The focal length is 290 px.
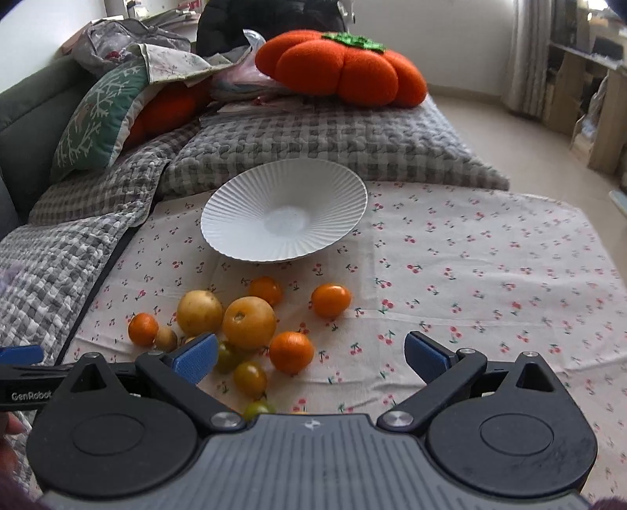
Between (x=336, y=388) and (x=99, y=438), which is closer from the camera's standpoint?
(x=99, y=438)

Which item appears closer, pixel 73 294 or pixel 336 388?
pixel 336 388

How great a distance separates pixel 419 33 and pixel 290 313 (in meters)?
2.34

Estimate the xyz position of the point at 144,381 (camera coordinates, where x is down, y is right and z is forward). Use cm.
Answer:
(3.6, -5.2, 7.5)

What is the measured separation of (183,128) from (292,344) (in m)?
0.60

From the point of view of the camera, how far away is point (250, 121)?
501 millimetres

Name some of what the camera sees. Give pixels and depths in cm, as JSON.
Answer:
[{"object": "checked cushion", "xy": [333, 145], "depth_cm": 42.6}, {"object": "orange pumpkin pillow", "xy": [341, 73], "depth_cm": 43.1}, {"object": "white ribbed plate", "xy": [235, 212], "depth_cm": 38.4}, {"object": "fruits", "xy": [249, 322], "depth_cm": 25.0}]

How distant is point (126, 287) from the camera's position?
1.145ft

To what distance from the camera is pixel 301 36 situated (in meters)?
0.46

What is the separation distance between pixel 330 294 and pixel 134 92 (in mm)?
582

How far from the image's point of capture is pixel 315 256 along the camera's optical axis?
1.125 feet

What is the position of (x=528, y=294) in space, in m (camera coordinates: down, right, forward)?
(0.032, 0.251, 0.268)

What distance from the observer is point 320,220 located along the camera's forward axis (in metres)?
0.36

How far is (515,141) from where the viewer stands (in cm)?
132.4

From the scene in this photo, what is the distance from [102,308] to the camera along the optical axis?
0.33 metres

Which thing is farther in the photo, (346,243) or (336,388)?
(346,243)

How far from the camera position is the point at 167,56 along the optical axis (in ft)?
1.60

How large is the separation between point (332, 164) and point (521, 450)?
405mm
